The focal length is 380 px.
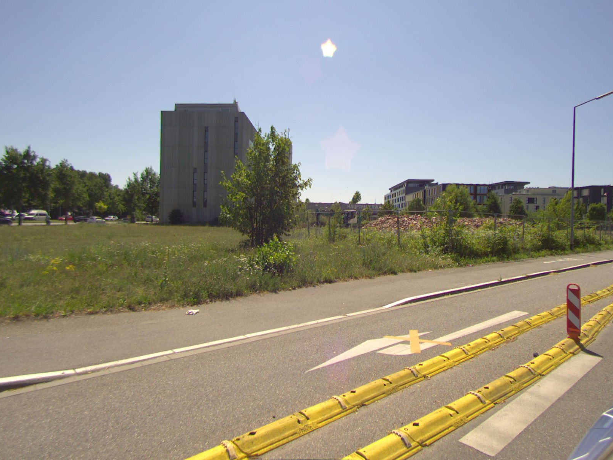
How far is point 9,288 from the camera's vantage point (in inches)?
262

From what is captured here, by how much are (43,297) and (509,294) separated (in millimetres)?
9129

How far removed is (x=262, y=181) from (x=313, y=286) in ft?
26.7

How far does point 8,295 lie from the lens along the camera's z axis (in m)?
6.29

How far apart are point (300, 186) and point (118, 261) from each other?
8.34 m

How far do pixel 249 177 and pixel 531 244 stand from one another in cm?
1463

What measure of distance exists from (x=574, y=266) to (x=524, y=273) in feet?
15.0

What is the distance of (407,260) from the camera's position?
12.0m

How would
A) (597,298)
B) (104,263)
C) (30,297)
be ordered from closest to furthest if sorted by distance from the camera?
(30,297), (597,298), (104,263)

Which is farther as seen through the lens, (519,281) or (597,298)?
(519,281)

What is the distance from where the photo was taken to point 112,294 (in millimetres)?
6521

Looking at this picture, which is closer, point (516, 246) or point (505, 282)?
point (505, 282)

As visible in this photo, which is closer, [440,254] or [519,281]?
[519,281]

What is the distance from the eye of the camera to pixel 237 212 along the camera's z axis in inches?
640

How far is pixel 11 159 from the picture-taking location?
165 feet

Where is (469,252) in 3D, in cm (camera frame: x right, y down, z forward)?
(651, 84, 1514)

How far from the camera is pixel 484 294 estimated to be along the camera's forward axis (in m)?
8.36

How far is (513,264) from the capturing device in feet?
46.6

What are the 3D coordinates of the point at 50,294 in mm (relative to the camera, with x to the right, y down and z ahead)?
(-4354, 1055, 6522)

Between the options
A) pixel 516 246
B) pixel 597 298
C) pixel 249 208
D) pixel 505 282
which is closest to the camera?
pixel 597 298

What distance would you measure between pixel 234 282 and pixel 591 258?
18067mm

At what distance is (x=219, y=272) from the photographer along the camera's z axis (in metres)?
8.01

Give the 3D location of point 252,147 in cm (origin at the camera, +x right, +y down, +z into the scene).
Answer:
(-237, -348, 1667)
